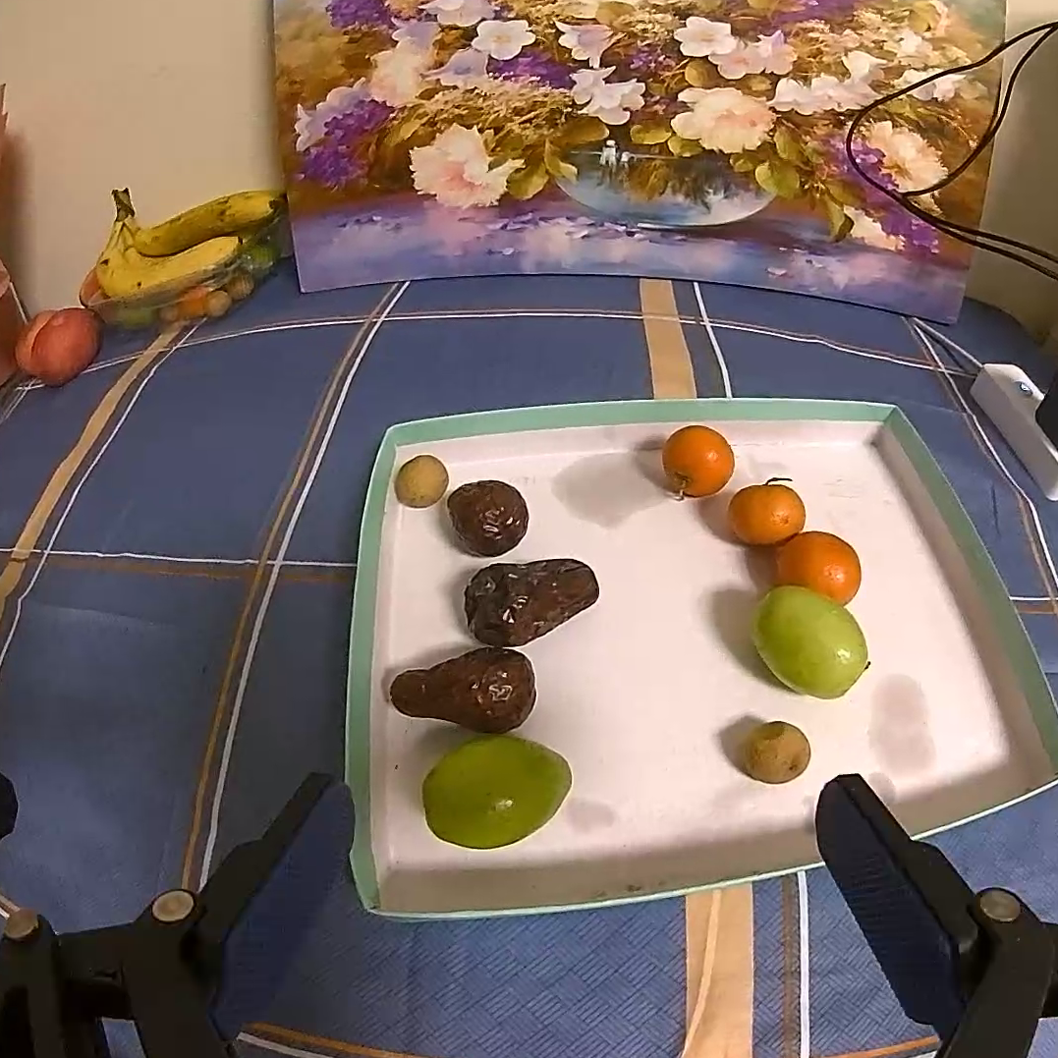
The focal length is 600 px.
When rendering a z-buffer whose values increase with distance from the camera, which has the larger value, the flower painting or the green fruit at <487, 791>?
the flower painting

If the orange at <815, 561> started tipping sideways toward the flower painting, which side of the orange at <815, 561>, right or left as the camera sees it, would need a brace?
left

Starting at the camera, which would the arm touch after the shorter straight move, the flower painting or the green fruit at <487, 791>?
the green fruit

To slide the green fruit at <487, 791> toward the orange at <815, 561>, which way should I push it, left or right, from the camera's view?
right

